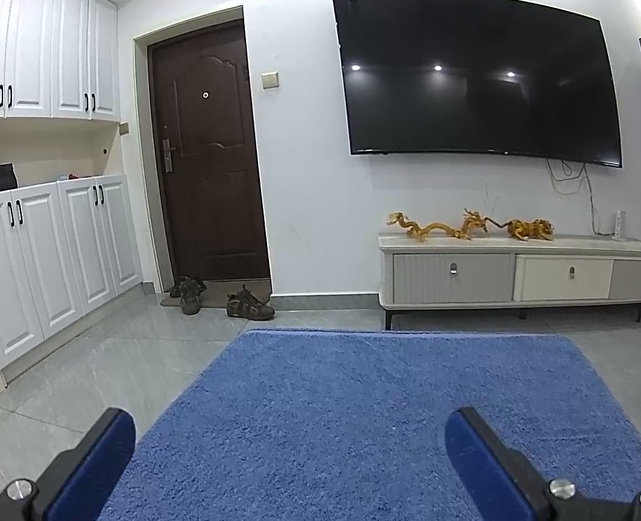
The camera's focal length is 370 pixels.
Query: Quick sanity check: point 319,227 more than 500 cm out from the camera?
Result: No.
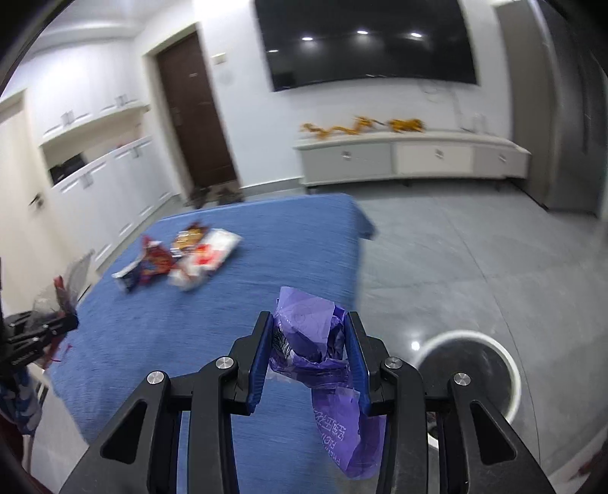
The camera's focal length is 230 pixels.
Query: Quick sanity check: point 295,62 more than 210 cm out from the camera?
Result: No.
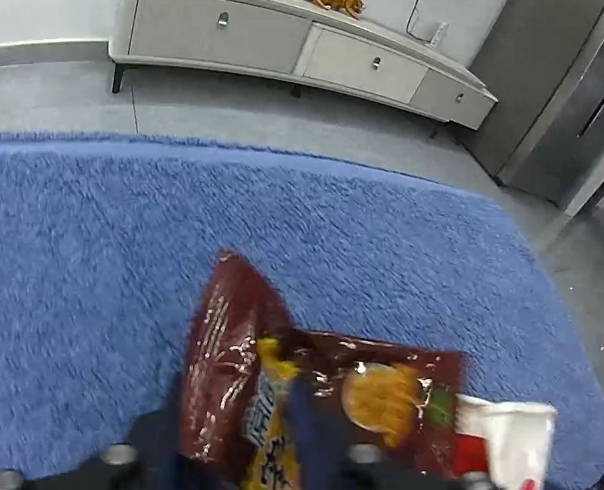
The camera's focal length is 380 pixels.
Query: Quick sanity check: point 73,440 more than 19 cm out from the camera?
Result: No.
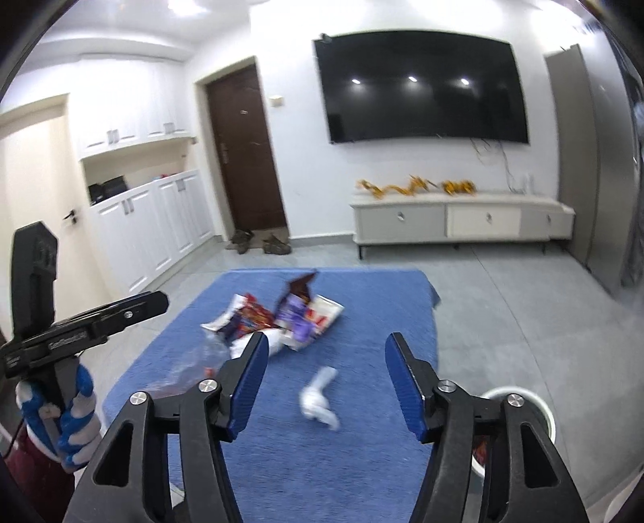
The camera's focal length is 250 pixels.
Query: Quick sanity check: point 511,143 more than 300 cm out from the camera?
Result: No.
